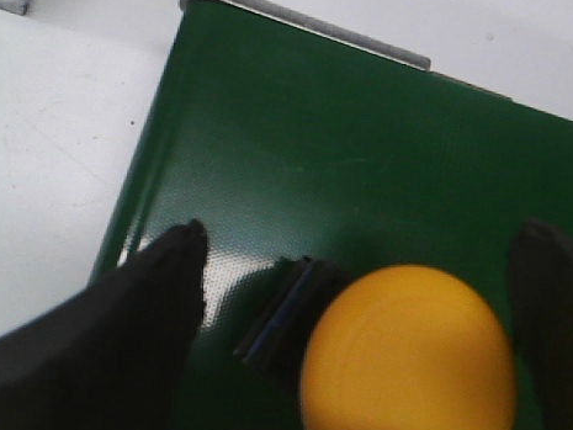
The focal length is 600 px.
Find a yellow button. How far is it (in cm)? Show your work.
Location: (408, 365)
Edges: (304, 357), (512, 357)
Span in the image = 512 - 304 = 208 px
True span ≈ 3.8 cm
Depth = focal length · true span / span in the image = 600 · 3.8 / 208 = 11.0 cm
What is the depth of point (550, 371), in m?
0.11
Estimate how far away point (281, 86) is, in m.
0.18
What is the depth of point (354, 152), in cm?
18.4
